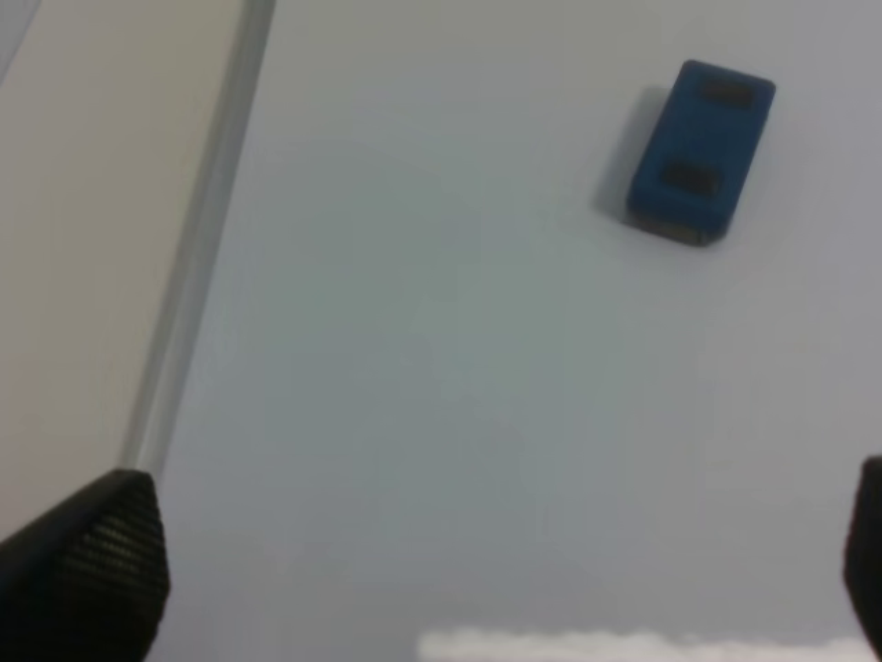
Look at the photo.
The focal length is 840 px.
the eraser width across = 5 centimetres.
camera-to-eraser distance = 45 centimetres.
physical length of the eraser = 10 centimetres.
